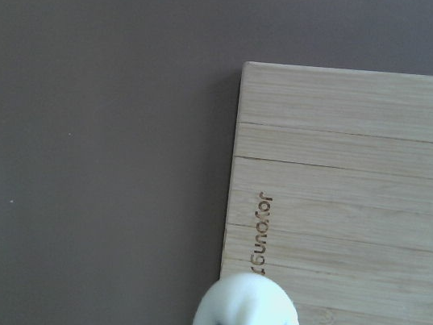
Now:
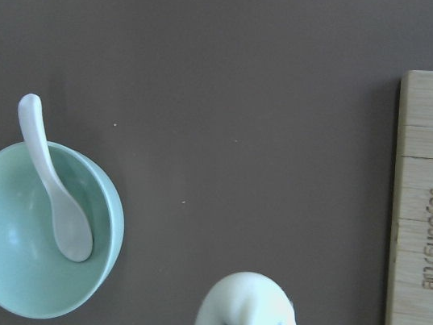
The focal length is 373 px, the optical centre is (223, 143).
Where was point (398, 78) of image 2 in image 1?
[238, 71]
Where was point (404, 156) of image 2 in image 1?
[236, 156]
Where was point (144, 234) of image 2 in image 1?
out of view
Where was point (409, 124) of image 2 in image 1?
[242, 121]
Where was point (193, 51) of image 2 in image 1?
[25, 29]
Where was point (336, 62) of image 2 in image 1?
[178, 49]
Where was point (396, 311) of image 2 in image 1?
hidden
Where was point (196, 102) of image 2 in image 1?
[27, 89]
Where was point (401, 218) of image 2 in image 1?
[230, 224]
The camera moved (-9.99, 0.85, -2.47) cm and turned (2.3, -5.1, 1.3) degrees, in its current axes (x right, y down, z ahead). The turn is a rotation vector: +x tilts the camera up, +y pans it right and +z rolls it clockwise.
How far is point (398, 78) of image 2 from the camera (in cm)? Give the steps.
In image 1: (238, 71)
Lens distortion: small
Without the rotation = (238, 71) rotated by (-2.3, 5.1, -1.3) degrees = (270, 85)
Disparity in x = 270 − 398 = -128 px
Pixels from centre = 270 − 223 = 47 px
Depth = (focal length × move right − pixels from centre × move ahead) ÷ disparity = (373 × (-9.99) − 47 × (-2.47)) ÷ (-128) = (-3726.27 − (-116.09)) ÷ (-128) = -3610.18 ÷ (-128) = 28.2 cm
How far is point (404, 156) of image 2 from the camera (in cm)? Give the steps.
In image 1: (236, 156)
Lens distortion: small
Without the rotation = (236, 156) rotated by (-2.3, 5.1, -1.3) degrees = (270, 170)
Disparity in x = 270 − 404 = -134 px
Pixels from centre = 270 − 223 = 47 px
Depth = (focal length × move right − pixels from centre × move ahead) ÷ disparity = (373 × (-9.99) − 47 × (-2.47)) ÷ (-134) = (-3726.27 − (-116.09)) ÷ (-134) = -3610.18 ÷ (-134) = 26.9 cm
